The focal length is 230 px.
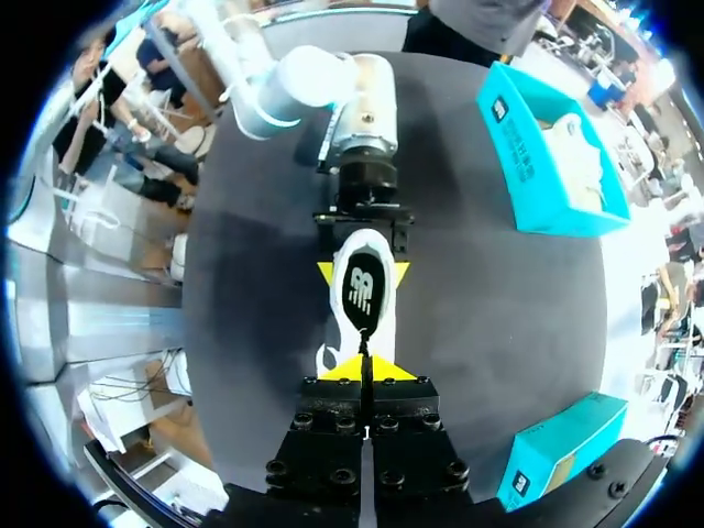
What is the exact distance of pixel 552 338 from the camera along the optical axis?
34.2 centimetres

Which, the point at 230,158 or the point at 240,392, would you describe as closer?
the point at 240,392

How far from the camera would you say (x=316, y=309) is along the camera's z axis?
345mm

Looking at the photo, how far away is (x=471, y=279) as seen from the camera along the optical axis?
14.02 inches

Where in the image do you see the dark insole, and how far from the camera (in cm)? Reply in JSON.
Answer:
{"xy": [362, 288], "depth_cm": 30.6}

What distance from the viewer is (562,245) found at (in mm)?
371

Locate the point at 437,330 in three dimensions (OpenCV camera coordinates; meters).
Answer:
(0.108, 0.094, 0.344)

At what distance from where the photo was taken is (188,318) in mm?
335

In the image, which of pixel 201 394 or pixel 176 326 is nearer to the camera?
pixel 201 394

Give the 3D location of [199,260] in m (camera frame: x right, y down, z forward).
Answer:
(-0.316, -0.020, 0.352)

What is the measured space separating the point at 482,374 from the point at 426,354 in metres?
0.114

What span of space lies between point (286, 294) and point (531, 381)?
0.480 metres

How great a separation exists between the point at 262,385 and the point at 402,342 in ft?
0.796

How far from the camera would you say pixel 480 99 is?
0.399m

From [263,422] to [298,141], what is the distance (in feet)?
1.740

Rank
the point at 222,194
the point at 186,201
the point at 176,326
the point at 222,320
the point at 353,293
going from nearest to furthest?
the point at 353,293, the point at 222,320, the point at 222,194, the point at 176,326, the point at 186,201

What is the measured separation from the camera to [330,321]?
1.123ft

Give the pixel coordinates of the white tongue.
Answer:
[331, 354]

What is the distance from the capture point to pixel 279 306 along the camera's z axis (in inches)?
13.54
